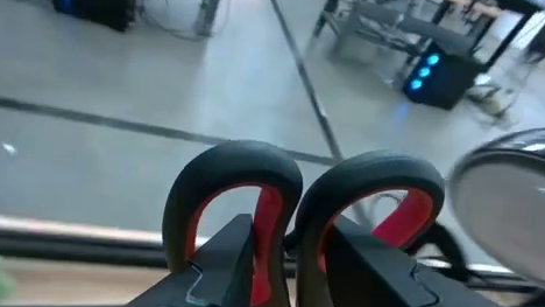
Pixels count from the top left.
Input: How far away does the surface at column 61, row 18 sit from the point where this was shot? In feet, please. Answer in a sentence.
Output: Its depth is about 7.8 feet.
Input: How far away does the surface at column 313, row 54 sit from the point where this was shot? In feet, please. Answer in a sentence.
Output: Its depth is about 11.5 feet.
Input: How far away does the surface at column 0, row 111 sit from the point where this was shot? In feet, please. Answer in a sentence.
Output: Its depth is about 5.3 feet.
